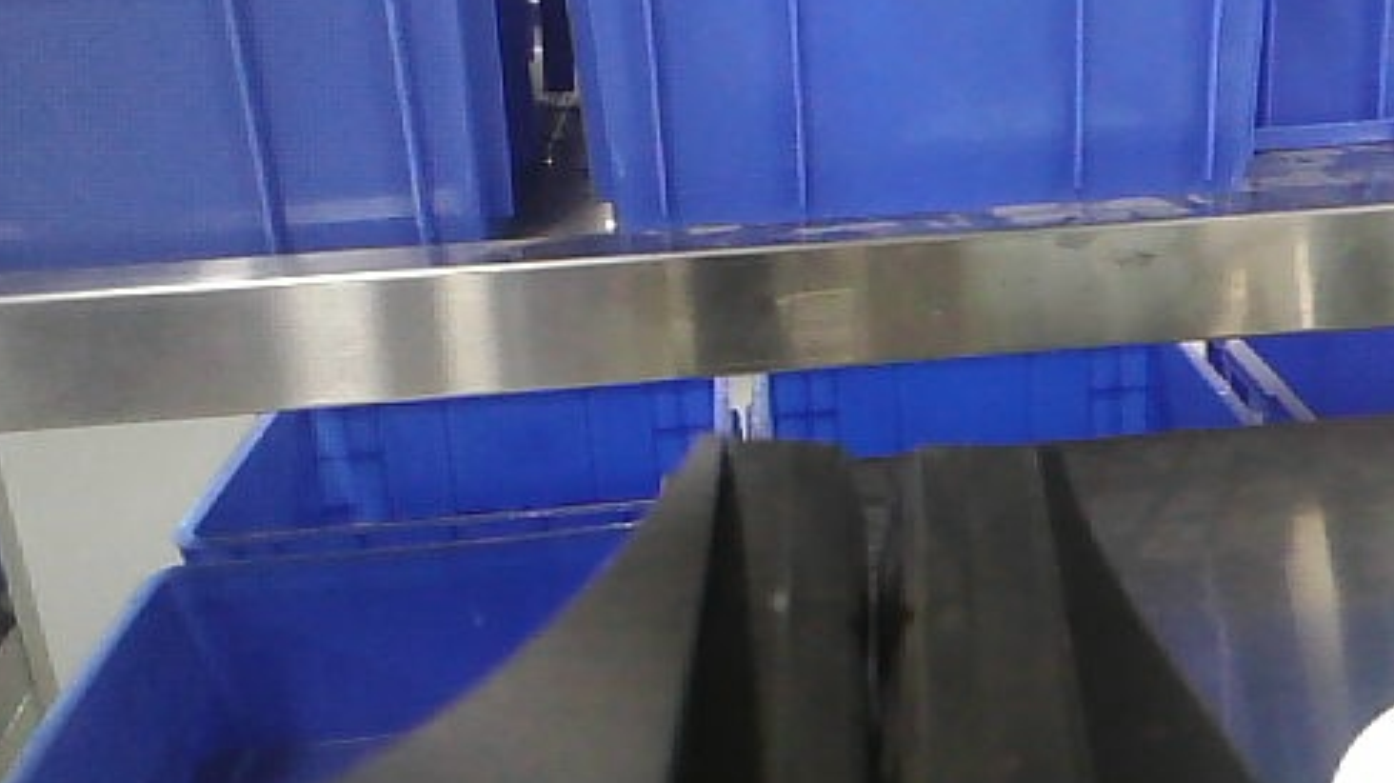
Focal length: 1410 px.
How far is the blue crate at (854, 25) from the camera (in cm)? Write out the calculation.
Physical size ≈ 32.2 cm
Edges: (576, 39), (1260, 6)
Size in the image = sqrt((1260 - 576)^2 + (39 - 6)^2) = 685 px
Distance from the camera = focal length * physical size / size in the image = 1410 * 32.2 / 685 = 66.3 cm
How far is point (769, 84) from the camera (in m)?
0.658
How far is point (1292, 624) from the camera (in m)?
0.514
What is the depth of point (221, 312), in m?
0.605
